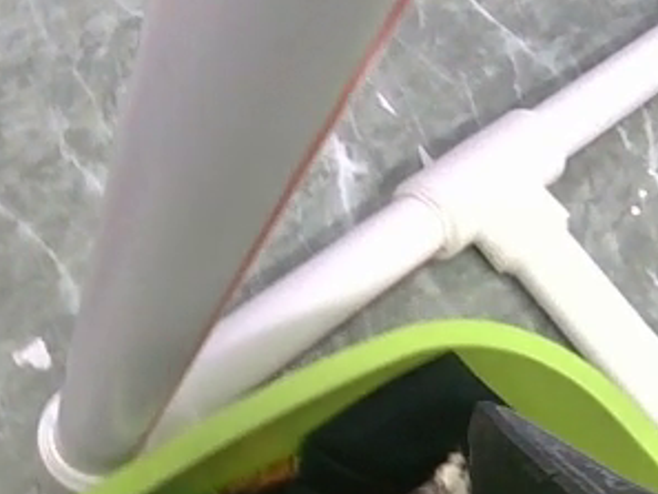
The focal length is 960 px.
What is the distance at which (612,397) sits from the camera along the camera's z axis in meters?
0.281

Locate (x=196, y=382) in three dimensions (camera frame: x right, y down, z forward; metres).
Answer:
(-0.043, 0.043, 0.302)

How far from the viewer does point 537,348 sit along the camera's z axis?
28.1 cm

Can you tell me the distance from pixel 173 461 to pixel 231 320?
0.091m

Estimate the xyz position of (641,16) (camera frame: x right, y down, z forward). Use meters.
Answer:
(0.148, -0.109, 0.481)

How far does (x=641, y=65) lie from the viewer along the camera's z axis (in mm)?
432

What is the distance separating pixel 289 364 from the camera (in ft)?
1.104

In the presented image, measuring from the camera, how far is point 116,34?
0.383 m

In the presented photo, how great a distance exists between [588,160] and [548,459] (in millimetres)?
329

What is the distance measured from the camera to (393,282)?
35.2 centimetres

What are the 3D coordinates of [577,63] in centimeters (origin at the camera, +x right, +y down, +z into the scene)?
(11.1, -8.3, 45.3)

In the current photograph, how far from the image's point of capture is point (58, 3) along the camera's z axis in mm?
381

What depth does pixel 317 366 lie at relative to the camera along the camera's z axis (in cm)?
25.7

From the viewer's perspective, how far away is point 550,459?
11.7 cm
